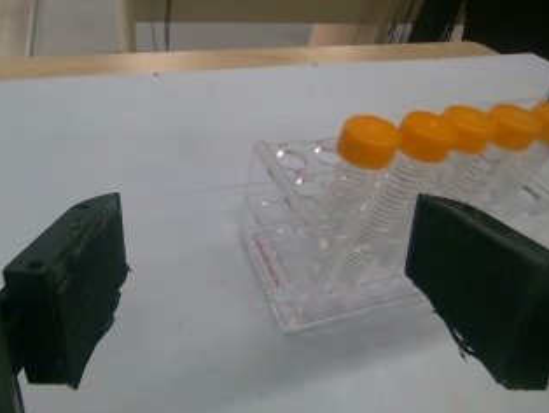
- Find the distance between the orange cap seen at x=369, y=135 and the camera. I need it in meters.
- About 0.135 meters
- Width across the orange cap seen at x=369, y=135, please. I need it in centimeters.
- About 2.0 centimeters
